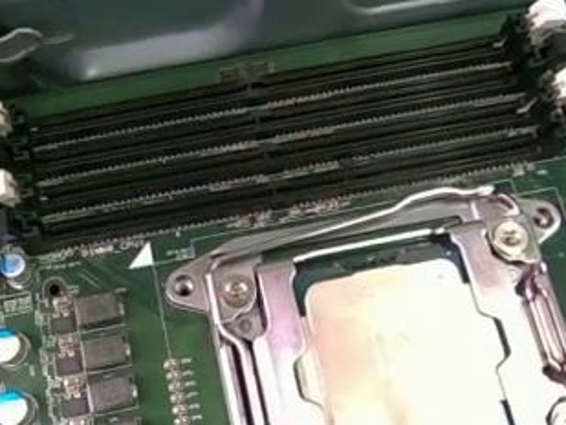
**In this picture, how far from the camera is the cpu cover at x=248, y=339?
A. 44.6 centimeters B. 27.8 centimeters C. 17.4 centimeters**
C.

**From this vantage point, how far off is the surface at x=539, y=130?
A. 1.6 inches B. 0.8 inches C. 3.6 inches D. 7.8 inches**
D.

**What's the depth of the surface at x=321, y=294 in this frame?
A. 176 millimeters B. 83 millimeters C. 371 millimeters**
A.

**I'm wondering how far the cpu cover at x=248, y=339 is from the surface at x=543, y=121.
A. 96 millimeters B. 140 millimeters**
A.

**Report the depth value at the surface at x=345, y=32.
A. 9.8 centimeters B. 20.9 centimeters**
B.

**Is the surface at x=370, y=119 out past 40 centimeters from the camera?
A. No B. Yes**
A.

